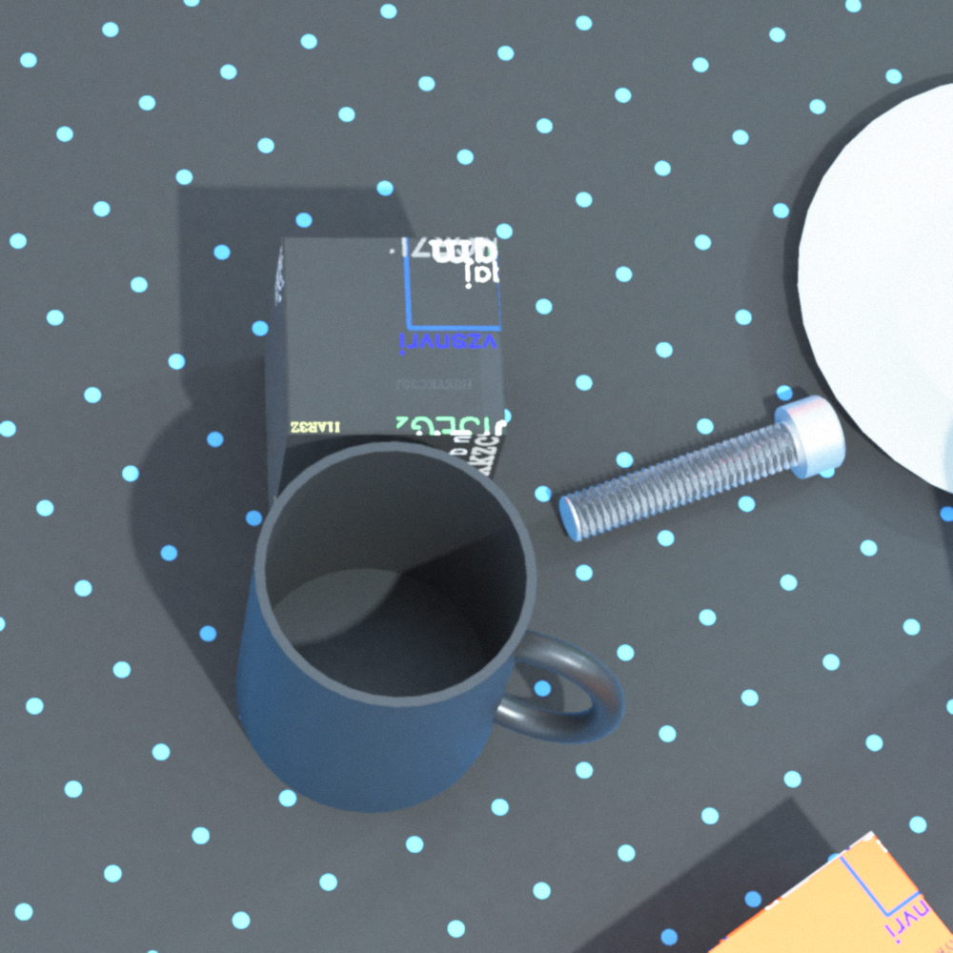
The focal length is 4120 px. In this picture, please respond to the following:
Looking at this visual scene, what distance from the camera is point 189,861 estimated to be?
1.290 meters

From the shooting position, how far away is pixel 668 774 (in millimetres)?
1318

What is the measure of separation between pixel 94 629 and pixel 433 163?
7.99 inches

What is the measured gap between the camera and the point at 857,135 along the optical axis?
4.636ft

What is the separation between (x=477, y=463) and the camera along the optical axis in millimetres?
1279

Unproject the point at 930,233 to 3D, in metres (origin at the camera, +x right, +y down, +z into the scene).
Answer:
(0.154, -0.082, 1.397)

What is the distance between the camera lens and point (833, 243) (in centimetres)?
138.1

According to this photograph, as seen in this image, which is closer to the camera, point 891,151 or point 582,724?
point 582,724

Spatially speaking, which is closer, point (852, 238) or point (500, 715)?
point (500, 715)

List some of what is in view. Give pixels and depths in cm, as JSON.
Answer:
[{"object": "box", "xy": [383, 350], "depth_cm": 126.3}]

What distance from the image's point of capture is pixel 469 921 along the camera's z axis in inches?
50.91

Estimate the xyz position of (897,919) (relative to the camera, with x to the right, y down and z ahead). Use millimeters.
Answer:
(126, 132, 1230)

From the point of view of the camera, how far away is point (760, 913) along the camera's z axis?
122.7 centimetres

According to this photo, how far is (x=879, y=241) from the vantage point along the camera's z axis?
1389mm

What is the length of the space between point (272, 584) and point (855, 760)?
198 millimetres

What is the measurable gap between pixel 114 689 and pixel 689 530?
196mm

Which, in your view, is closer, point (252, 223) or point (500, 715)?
point (500, 715)

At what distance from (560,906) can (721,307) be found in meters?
0.218
